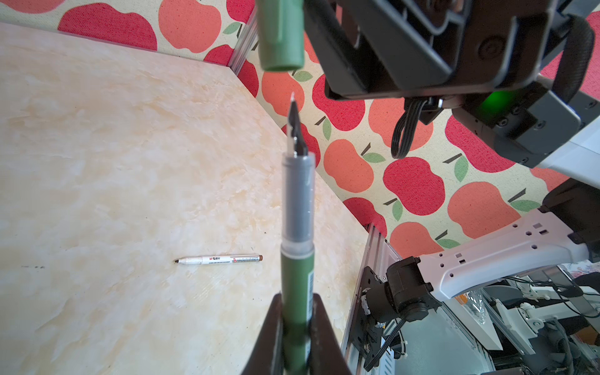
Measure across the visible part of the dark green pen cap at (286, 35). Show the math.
Real size ≈ 1.2 cm
Opposite edges: (258, 36), (303, 35)
Size in pixels = √((303 - 258)² + (36 - 35)²) = 45 px
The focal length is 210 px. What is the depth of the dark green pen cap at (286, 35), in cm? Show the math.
Depth = focal length × real size / size in pixels = 210 × 1.2 / 45 = 5.6 cm
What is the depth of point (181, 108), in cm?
45.2
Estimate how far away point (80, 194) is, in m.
0.252
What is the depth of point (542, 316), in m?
0.906
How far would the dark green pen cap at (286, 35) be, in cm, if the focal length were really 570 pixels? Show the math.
Depth = focal length × real size / size in pixels = 570 × 1.2 / 45 = 15.2 cm
